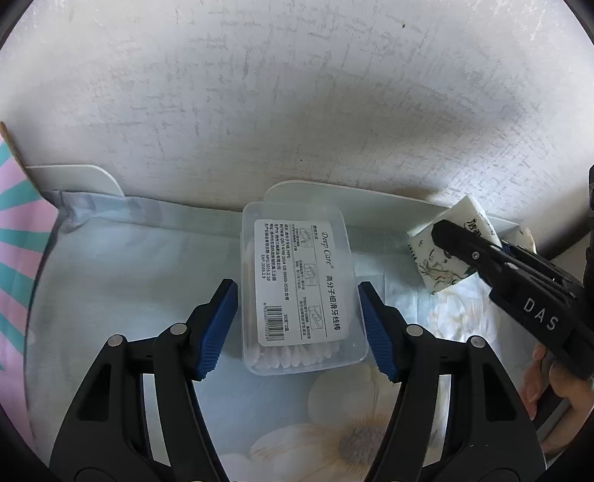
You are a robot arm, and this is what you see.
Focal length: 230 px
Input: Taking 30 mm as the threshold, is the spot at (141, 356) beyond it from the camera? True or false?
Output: True.
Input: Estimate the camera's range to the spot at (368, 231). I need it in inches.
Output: In camera coordinates, the spot at (368, 231) has a depth of 8.1 in.
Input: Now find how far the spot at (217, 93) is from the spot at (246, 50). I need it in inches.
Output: The estimated distance from the spot at (217, 93) to the spot at (246, 50) is 1.2 in.
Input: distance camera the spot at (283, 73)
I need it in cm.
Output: Along the camera's viewing axis, the spot at (283, 73) is 9.5 cm out.
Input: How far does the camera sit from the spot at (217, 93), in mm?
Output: Seen from the camera, the spot at (217, 93) lies at a depth of 103 mm.
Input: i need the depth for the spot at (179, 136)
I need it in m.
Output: The depth of the spot at (179, 136) is 0.128 m.
